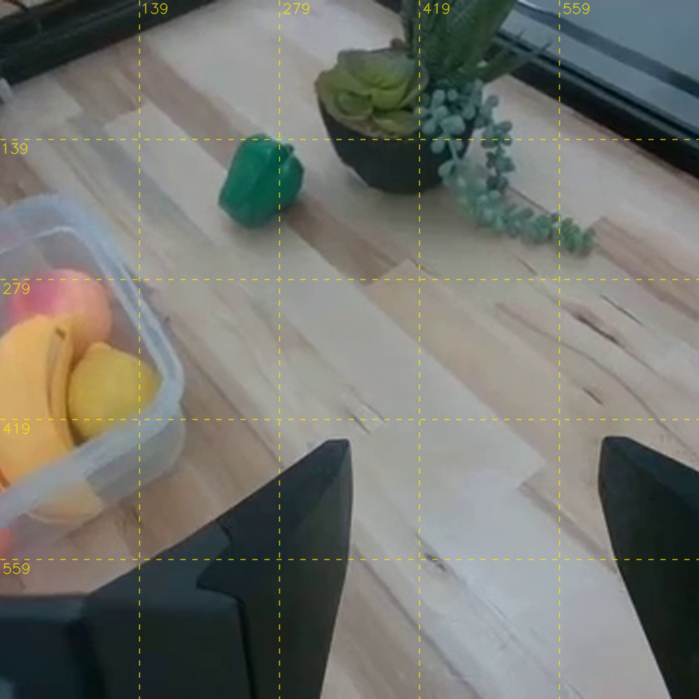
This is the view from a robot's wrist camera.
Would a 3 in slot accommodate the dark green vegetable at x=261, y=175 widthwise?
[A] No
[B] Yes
[B] Yes
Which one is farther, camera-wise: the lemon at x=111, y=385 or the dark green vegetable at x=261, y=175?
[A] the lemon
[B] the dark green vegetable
[B] the dark green vegetable
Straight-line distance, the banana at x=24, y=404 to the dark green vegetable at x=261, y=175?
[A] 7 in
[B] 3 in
[A] 7 in
